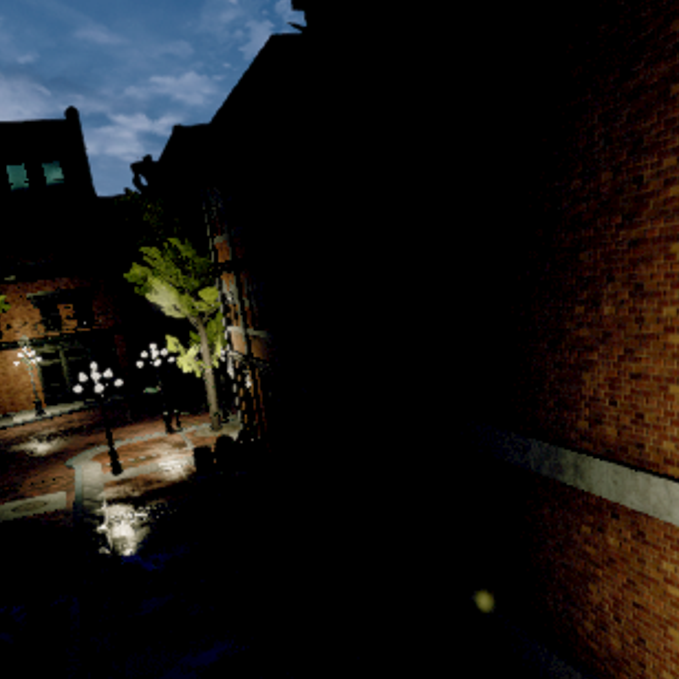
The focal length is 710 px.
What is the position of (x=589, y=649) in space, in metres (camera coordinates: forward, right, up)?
(7.41, 2.81, -3.52)

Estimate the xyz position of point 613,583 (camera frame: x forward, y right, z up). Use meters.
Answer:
(6.93, 2.83, -2.55)

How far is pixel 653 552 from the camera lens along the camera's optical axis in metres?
6.36

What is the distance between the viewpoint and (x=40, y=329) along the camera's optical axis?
130 ft

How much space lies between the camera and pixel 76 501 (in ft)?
66.5

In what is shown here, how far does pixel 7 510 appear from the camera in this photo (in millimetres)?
20734

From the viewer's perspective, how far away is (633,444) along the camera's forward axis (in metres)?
6.51

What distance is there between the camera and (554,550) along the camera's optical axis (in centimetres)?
788

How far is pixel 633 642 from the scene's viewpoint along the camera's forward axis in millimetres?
6713

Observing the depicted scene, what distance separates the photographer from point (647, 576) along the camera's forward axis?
6465 millimetres

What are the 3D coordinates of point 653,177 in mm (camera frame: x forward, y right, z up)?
(6073, 2541, 1233)

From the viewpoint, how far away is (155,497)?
1984 cm
